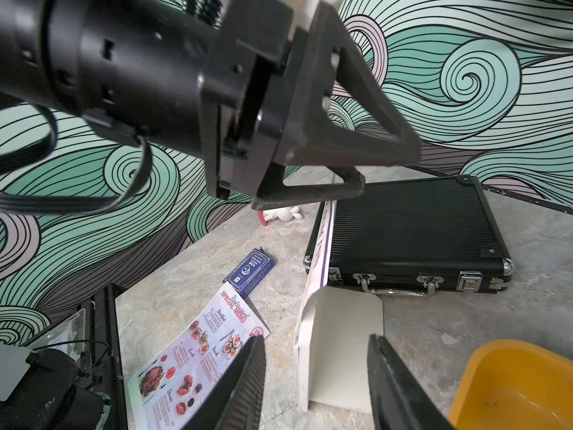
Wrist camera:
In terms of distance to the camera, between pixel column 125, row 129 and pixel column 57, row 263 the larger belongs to pixel column 57, row 263.
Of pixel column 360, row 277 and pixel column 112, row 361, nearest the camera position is pixel column 360, row 277.
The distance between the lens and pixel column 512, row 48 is 357 mm.
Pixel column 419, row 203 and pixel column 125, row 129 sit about 437 mm from each other.
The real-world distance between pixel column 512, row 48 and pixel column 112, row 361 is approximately 838 mm.
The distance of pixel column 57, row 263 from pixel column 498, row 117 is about 939 mm.
